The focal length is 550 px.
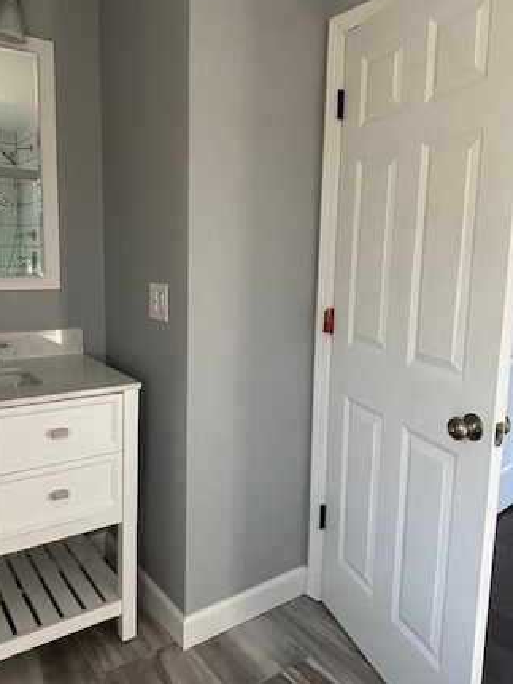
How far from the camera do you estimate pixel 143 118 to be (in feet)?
5.89

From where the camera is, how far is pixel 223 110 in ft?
5.36

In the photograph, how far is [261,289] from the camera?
1.83m

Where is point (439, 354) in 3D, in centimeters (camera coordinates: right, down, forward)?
(48, 3, 146)

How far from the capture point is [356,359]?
1.81m

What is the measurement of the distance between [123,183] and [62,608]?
1.43 metres

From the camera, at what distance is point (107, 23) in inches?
77.8

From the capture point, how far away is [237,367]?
1.82 metres

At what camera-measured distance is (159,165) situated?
1.73 meters

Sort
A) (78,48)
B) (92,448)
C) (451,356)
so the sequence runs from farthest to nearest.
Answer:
(78,48) → (92,448) → (451,356)

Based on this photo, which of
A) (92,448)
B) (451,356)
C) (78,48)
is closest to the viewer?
(451,356)

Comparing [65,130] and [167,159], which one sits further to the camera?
[65,130]

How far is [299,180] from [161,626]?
160 cm

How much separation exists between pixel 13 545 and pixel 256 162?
1.35 meters

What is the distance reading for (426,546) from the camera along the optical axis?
1.55 meters

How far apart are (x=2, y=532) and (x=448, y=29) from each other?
179 cm

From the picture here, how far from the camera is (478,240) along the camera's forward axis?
4.33 ft

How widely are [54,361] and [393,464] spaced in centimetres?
124

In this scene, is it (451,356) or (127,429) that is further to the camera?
(127,429)

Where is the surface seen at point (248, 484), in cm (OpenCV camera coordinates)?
(-3, 48, 192)

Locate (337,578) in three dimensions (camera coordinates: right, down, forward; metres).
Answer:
(0.28, 0.83, 2.00)

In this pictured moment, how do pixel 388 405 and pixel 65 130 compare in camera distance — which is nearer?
pixel 388 405

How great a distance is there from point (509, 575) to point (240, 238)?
180 cm
